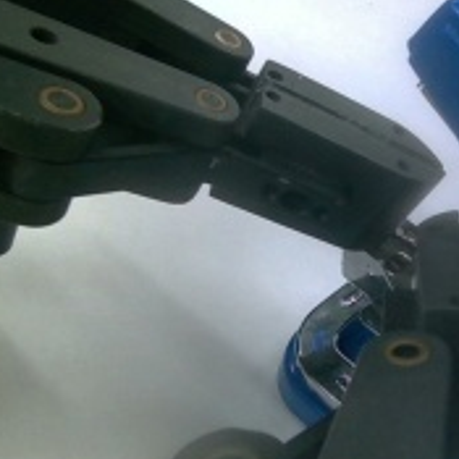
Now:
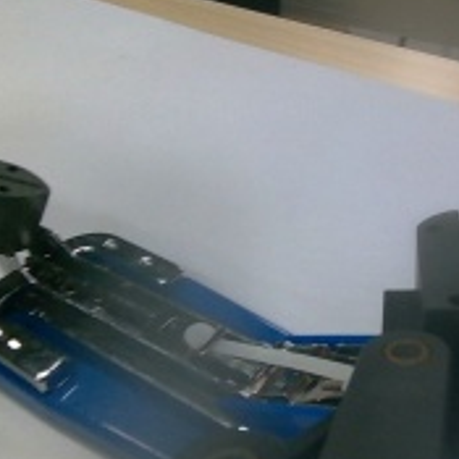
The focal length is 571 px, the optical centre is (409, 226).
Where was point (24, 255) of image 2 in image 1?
[374, 275]
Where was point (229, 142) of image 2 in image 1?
out of view
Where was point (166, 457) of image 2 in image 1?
out of view
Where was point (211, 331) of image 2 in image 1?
out of view
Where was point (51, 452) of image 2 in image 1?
out of view
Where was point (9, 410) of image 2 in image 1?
out of view
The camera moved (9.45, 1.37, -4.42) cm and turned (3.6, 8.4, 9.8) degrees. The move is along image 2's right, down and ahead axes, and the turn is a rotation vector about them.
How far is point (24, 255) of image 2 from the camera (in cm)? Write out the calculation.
Match in image 1: (374, 275)
Lens distortion: small
Without the rotation = (374, 275) rotated by (-3.6, -8.4, -9.8) degrees = (301, 325)
Shift in x = 301 - 24 = 277 px
Pixels from centre = 301 - 409 = -108 px
Depth = (focal length * move right - pixels from centre * move ahead) / shift = (571 * 9.45 - (-108) * (-4.42)) / 277 = (5395.95 - 477.36) / 277 = 4918.59 / 277 = 17.8 cm
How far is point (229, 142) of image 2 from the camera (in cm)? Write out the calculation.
Match in image 1: out of view, so can't triangulate
Depth ~ 28.1 cm
